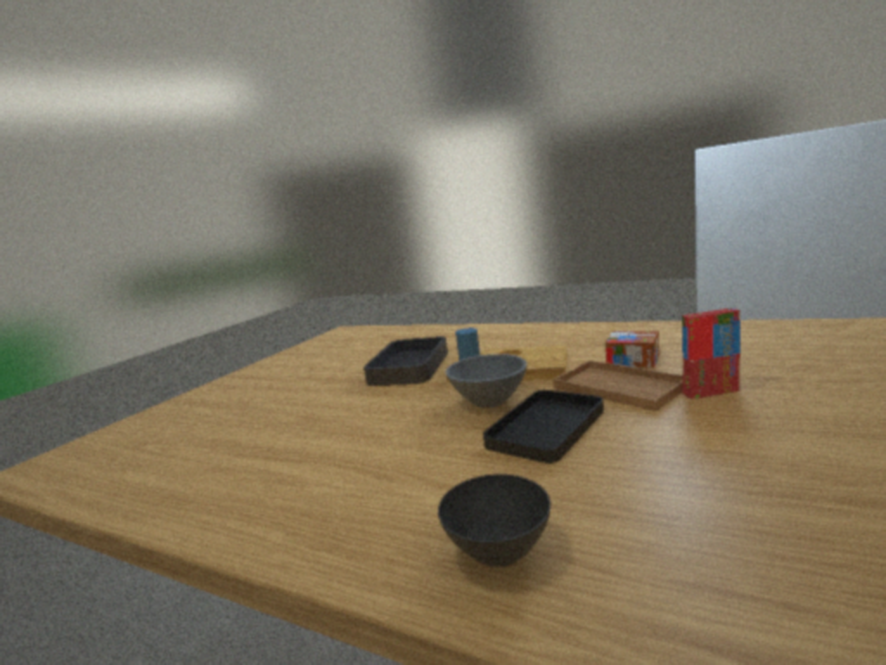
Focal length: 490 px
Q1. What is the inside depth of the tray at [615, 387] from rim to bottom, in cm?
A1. 1.0

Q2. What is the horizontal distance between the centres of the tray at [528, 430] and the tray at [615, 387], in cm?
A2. 13.9

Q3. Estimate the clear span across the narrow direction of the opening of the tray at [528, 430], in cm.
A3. 8.0

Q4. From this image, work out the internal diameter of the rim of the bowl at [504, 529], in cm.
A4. 7.8

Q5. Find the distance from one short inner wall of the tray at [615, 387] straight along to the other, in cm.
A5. 13.2

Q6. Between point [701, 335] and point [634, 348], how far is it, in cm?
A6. 13.3

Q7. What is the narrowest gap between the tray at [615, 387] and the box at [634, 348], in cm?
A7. 1.7

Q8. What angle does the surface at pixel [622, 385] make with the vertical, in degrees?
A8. 85

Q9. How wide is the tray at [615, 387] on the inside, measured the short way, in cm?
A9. 7.9

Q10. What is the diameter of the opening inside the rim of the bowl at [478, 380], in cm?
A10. 9.4

